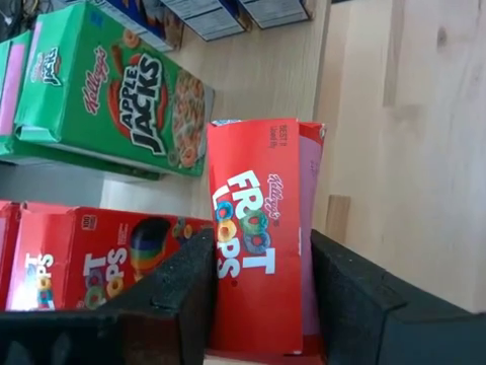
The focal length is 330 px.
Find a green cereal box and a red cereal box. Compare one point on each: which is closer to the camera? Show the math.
Green cereal box: pixel (115, 105), depth ≈ 18.4 cm
Red cereal box: pixel (263, 155), depth ≈ 8.7 cm
Compare the depths: 8.7 < 18.4
Closer to the camera: red cereal box
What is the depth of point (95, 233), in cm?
15.6
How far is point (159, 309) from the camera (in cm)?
5.8
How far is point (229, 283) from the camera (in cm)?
8.4
